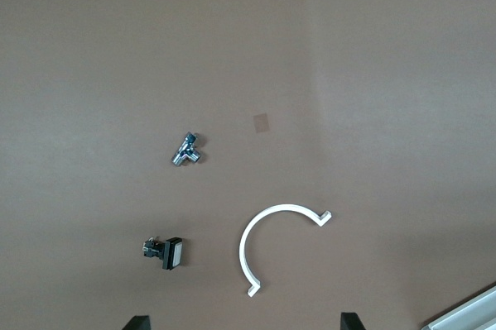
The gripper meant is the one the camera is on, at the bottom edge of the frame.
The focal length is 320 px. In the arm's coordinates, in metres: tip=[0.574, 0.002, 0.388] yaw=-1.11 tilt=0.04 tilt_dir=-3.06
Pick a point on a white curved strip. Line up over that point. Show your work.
White curved strip: at (320, 220)
Going straight down, the gripper lands at: (264, 207)
Offset right in the picture ≈ 0.094 m
Offset up in the picture ≈ -0.020 m
Picture right, in the arm's axes = (cos(yaw), sin(yaw)) = (cos(-1.11), sin(-1.11)) = (0.445, -0.896)
Picture up, in the arm's axes = (-sin(yaw), cos(yaw)) = (0.896, 0.445)
Move = offset right * picture right + offset up * picture up = 0.094 * (0.445, -0.896) + (-0.020) * (0.896, 0.445) = (0.024, -0.093) m
Goal = tip + move = (0.574, 0.002) + (0.024, -0.093) = (0.598, -0.091) m
Distance to move = sqrt(0.024^2 + (-0.093)^2) = 0.096 m
Lined up already (within 0.02 m)? 0.096 >= 0.02, so no
